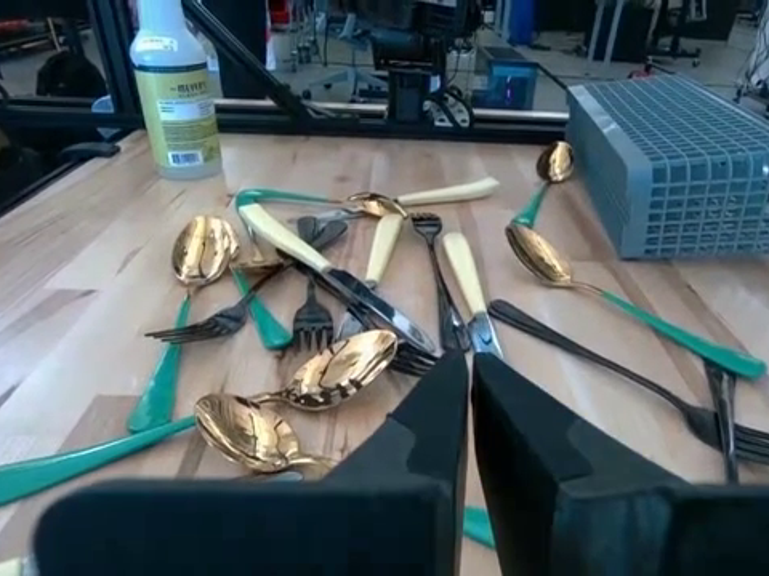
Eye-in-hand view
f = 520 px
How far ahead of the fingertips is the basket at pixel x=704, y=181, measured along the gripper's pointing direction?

~30.3cm

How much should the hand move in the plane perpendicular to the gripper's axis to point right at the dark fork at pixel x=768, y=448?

Right 17.1cm, then down 12.1cm

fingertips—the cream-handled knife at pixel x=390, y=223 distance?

~35.6cm

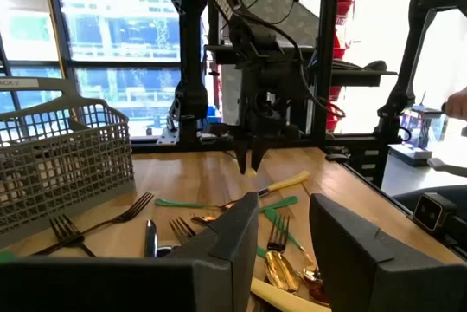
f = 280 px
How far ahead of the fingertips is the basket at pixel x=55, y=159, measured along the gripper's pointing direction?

~28.5cm

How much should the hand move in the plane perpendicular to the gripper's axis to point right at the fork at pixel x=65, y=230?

Left 29.6cm, then down 18.2cm

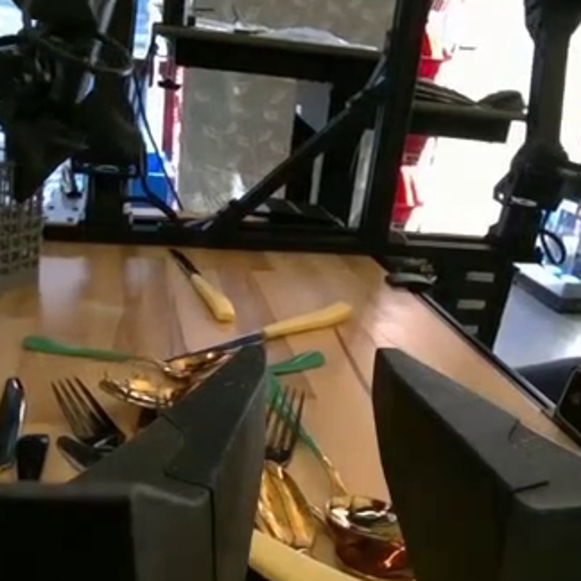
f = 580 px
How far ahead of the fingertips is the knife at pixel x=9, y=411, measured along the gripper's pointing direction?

~23.9cm

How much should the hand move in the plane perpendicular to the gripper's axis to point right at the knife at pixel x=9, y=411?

Left 18.6cm, then down 16.3cm

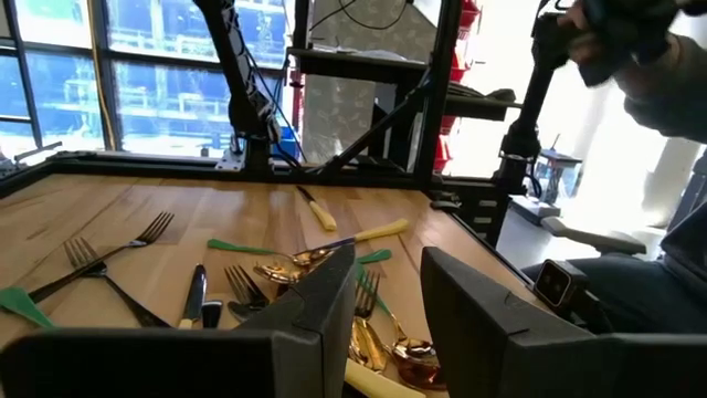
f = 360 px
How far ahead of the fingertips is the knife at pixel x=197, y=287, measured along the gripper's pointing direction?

~23.7cm

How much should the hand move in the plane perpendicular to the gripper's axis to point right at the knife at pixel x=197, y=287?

Left 18.5cm, then down 16.5cm

